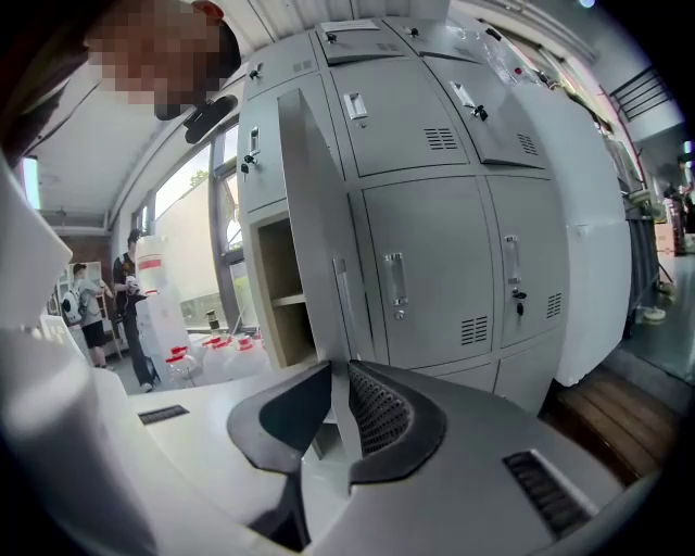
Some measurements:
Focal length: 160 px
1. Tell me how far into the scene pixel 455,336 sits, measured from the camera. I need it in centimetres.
31.5cm
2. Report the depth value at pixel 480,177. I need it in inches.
10.6in
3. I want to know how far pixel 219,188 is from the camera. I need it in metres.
1.170m
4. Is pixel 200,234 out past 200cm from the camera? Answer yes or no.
no
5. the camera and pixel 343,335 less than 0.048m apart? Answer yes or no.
no
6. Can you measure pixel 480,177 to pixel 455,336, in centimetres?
35.8cm
